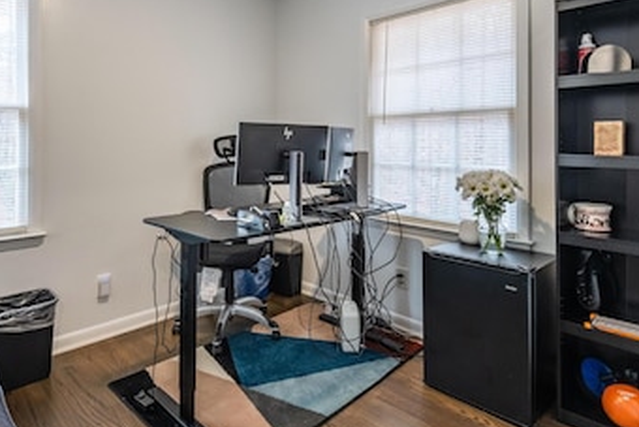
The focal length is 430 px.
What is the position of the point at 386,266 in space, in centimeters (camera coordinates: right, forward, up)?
(44, 331, -34)

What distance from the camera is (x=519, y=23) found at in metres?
2.50

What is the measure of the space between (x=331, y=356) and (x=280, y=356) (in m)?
0.31

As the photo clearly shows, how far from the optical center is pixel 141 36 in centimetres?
275

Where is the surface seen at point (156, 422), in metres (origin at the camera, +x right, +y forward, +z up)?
(-0.77, 2.06, -0.93)

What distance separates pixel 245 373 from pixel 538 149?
6.78ft

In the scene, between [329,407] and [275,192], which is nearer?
[329,407]

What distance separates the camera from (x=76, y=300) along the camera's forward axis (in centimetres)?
265

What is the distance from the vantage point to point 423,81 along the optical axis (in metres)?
3.01

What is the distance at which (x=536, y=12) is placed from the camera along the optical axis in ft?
8.05

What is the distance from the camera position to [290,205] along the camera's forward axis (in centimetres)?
233

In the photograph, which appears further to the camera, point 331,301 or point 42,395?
point 331,301

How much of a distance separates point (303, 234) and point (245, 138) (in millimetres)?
1828

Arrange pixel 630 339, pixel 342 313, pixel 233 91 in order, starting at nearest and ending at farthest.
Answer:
pixel 630 339 → pixel 342 313 → pixel 233 91

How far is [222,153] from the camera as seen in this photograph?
330cm

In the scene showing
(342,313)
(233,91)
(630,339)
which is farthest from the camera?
(233,91)

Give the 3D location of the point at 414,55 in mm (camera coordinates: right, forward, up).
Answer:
(637, 3016, 1133)

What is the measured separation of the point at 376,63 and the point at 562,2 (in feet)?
4.39

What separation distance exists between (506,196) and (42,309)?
252 cm

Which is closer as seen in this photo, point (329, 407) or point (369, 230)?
point (329, 407)

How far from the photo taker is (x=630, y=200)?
234 centimetres

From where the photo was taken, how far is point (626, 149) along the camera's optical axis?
228 centimetres

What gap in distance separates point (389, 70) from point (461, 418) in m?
2.17
